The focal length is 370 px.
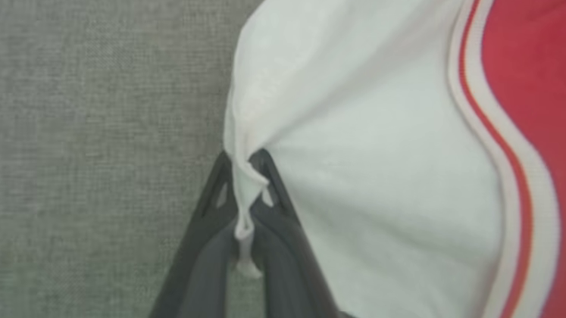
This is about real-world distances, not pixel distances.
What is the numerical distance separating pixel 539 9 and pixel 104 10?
0.601 feet

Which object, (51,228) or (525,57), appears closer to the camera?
(51,228)

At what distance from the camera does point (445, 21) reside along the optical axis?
156mm

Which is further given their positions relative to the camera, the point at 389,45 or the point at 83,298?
the point at 389,45

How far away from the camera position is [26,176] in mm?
114

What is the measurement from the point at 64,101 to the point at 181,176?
0.168ft

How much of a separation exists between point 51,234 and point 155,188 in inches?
1.43

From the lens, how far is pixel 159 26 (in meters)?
0.136

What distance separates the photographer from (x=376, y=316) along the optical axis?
0.126 meters

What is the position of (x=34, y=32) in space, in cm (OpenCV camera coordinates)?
(-9.5, -4.9, 12.7)

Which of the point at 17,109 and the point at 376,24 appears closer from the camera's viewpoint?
the point at 17,109

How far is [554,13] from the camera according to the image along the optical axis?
0.169 meters

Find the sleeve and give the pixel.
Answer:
(351, 140)

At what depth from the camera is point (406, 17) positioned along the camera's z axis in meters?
0.151

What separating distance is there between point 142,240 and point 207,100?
0.053 m

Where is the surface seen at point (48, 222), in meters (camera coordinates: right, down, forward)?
(-0.076, 0.021, 0.112)

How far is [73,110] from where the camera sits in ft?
0.400

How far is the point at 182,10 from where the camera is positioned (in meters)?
0.139
